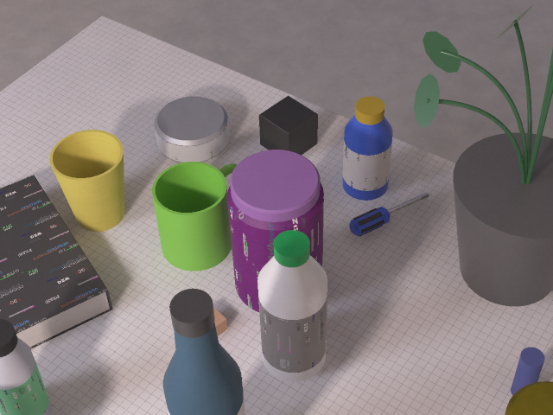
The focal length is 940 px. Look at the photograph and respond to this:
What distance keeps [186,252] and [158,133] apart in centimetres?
18.1

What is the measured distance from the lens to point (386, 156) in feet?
3.260

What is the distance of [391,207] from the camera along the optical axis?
40.23 inches

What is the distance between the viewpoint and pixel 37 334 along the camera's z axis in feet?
2.951

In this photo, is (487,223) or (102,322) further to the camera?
(102,322)

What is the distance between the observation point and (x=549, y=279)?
0.892 meters

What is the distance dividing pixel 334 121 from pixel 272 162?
0.279 meters

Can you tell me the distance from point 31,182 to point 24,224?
0.061m

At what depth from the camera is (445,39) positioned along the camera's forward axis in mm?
812

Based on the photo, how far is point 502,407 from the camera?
84.8 cm

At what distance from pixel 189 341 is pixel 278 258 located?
5.80 inches

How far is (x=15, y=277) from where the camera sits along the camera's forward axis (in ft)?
3.038

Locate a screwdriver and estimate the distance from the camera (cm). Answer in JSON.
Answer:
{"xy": [378, 217], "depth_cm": 98.9}

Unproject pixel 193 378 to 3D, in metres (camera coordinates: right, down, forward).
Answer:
(-0.060, 0.123, 0.678)

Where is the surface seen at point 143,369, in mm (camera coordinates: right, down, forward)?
(-126, 153, 886)

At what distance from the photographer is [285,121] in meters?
1.051

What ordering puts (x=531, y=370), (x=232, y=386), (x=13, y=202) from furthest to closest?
(x=13, y=202) → (x=531, y=370) → (x=232, y=386)

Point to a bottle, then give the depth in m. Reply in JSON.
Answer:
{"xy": [200, 362], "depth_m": 0.669}
